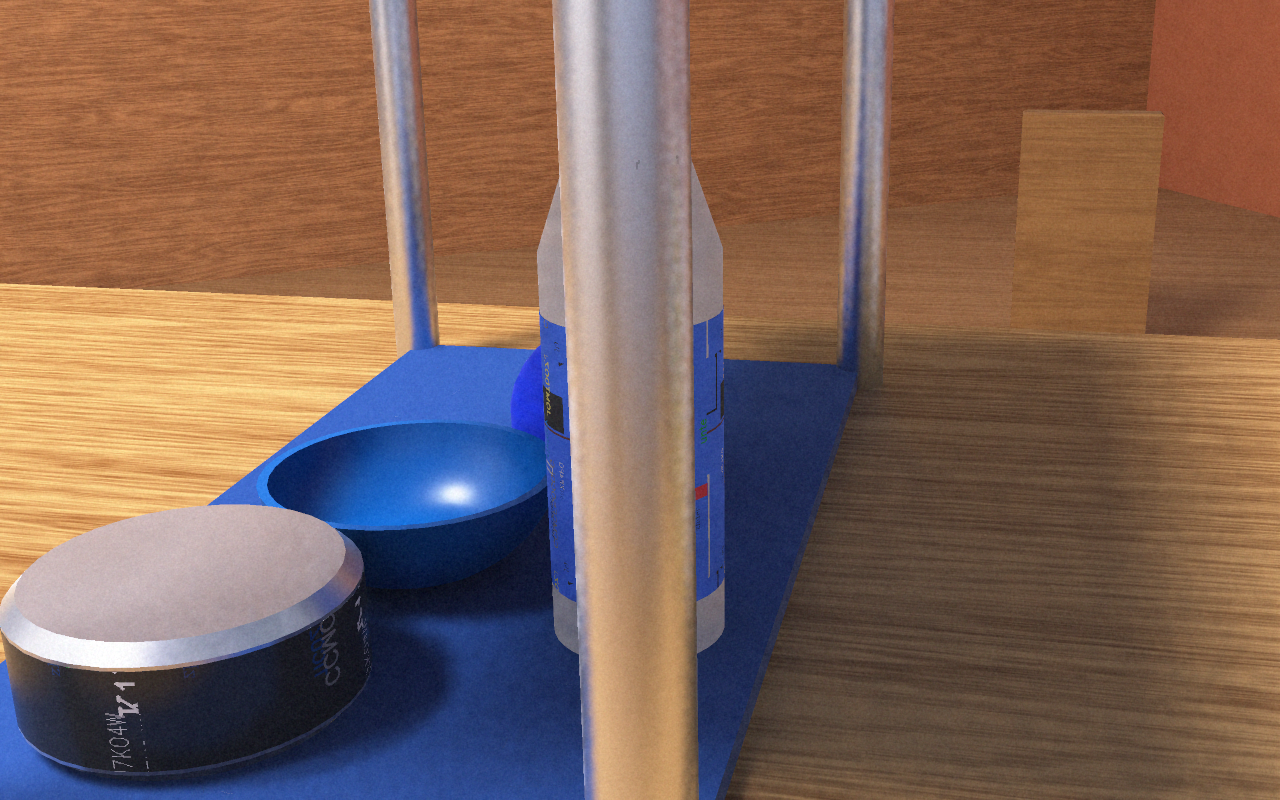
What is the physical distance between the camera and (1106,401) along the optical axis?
58.5cm

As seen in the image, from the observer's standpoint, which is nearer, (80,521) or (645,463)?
(645,463)

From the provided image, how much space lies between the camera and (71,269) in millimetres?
3481

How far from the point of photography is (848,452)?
539mm

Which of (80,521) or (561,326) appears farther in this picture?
(80,521)

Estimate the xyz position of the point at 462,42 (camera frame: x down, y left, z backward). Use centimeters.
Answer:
(-87.9, 43.6, -364.8)

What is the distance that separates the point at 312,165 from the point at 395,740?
3.405m

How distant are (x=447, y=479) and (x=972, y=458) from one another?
190mm

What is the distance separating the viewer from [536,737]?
34.8cm

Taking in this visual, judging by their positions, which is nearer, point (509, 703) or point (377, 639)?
point (509, 703)

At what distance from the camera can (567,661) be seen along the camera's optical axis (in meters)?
0.382

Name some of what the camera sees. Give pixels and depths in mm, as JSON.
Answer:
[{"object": "can", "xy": [187, 641], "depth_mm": 324}]

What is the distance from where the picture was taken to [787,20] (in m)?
3.936

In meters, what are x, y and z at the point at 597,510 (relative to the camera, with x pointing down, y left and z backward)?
(0.017, 0.006, -0.224)

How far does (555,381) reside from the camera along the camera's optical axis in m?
0.365

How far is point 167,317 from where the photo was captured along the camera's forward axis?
2.416 ft

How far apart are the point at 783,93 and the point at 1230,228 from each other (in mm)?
1223

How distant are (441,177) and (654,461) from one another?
3.590 meters
